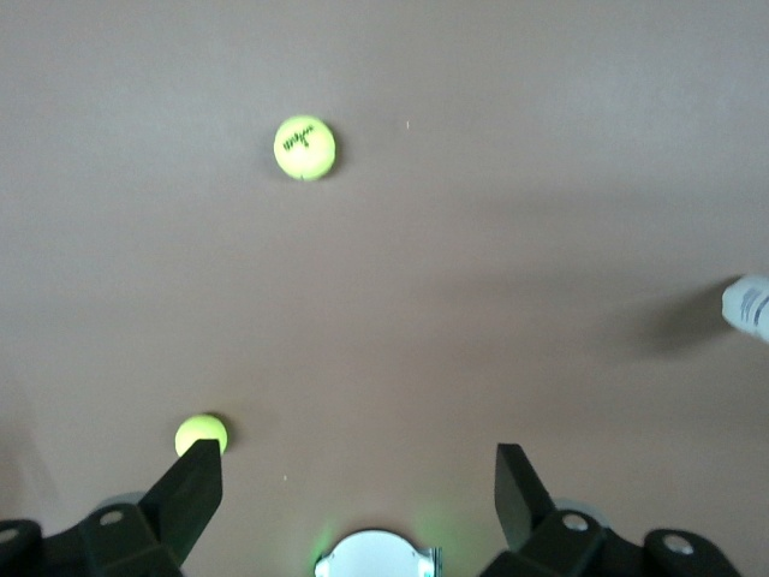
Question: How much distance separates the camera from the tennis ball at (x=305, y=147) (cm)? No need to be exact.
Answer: Approx. 50 cm

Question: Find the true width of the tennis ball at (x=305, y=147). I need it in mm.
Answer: Approx. 66 mm

